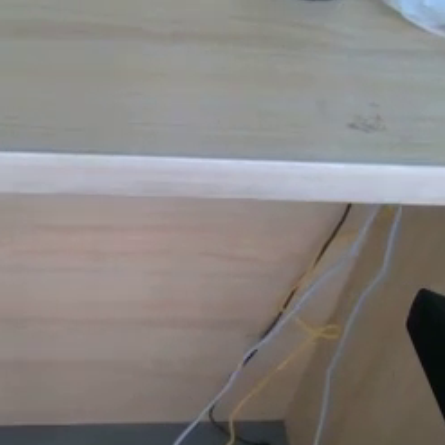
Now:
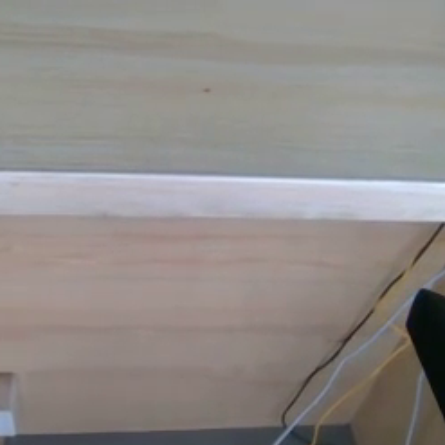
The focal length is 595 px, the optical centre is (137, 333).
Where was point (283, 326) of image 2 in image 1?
[197, 320]
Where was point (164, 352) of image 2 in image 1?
[80, 344]
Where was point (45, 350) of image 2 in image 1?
out of view
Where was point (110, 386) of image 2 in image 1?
[30, 378]
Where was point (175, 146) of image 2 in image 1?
out of view
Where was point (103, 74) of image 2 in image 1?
out of view
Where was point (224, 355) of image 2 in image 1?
[141, 348]
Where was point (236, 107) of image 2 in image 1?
out of view
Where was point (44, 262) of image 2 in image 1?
out of view
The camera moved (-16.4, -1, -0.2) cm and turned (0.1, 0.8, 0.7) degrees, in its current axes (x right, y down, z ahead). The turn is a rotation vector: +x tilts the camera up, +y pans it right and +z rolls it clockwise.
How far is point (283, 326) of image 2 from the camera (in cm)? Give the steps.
In image 1: (197, 320)
Lens distortion: small
Corrected for the turn = (197, 320) rotated by (-0.1, -0.8, -0.7) degrees = (188, 320)
Shift in x = 188 − 283 = -95 px
Pixels from centre = 188 − 137 = 51 px
Depth = (focal length × move right − pixels from centre × move ahead) ÷ shift = (595 × (-16.4) − 51 × (-0.2)) ÷ (-95) = (-9758 − (-10.2)) ÷ (-95) = -9747.8 ÷ (-95) = 102.6 cm
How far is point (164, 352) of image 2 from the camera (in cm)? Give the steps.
In image 1: (80, 344)
Lens distortion: small
Corrected for the turn = (80, 344) rotated by (-0.1, -0.8, -0.7) degrees = (72, 346)
Shift in x = 72 − 164 = -92 px
Pixels from centre = 72 − 137 = -65 px
Depth = (focal length × move right − pixels from centre × move ahead) ÷ shift = (595 × (-16.4) − (-65) × (-0.2)) ÷ (-92) = (-9758 − 13) ÷ (-92) = -9771 ÷ (-92) = 106.2 cm
